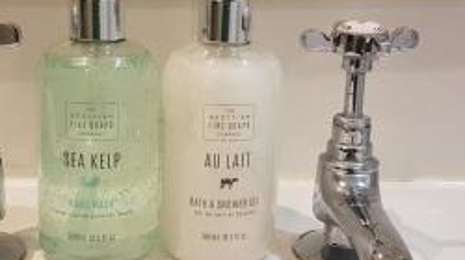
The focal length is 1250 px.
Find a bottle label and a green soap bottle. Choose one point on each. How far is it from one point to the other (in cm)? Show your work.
Bottle label: pixel (229, 177), depth ≈ 73.1 cm
Green soap bottle: pixel (99, 136), depth ≈ 72.8 cm
Difference in the image plane ≈ 8.0 cm
Depth difference = 73.1 - 72.8 = 0.3 cm
Total distance = √(difference in the image plane² + depth difference²) = √(8.0² + 0.3²) = 8.0 cm
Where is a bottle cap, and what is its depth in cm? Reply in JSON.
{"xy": [225, 2], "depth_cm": 70.9}
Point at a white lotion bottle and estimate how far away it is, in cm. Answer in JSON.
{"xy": [220, 134], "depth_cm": 72.4}
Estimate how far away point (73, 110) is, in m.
0.726
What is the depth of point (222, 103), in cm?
71.9
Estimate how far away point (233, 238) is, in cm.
74.4
